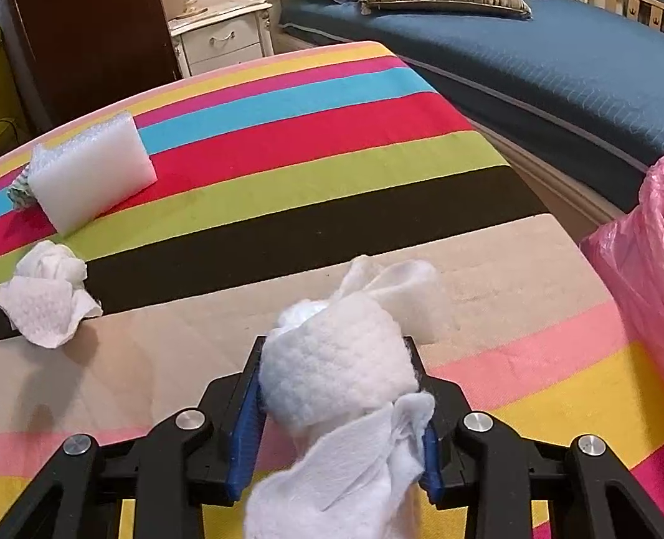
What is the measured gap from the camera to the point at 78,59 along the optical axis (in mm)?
526

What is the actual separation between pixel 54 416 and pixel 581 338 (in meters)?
0.226

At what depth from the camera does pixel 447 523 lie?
0.312 ft

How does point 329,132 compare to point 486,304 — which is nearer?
point 486,304

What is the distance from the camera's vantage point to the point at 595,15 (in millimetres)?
1106

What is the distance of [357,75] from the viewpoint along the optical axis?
1.036 ft

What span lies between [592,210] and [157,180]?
723 millimetres

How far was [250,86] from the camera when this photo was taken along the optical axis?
0.332 metres

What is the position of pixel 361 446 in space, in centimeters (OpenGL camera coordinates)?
(0.6, -3.7, -7.5)

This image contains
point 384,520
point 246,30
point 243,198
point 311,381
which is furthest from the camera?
point 246,30

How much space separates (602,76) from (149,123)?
33.94 inches

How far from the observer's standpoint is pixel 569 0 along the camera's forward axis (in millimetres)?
1357

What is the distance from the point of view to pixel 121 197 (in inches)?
8.96

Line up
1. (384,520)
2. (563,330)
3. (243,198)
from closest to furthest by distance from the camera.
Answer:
(384,520) < (563,330) < (243,198)

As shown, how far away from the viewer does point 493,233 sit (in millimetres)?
171

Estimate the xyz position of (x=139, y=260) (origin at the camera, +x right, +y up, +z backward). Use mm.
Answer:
(-103, 4, -188)

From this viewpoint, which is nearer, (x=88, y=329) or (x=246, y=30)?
(x=88, y=329)

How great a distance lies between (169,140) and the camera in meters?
0.278

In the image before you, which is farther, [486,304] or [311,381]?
[486,304]

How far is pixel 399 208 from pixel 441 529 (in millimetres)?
145

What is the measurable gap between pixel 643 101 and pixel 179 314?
85.0cm

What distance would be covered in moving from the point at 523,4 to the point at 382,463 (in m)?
1.358

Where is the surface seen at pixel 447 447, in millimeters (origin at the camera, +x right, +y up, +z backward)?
(25, -38, -73)
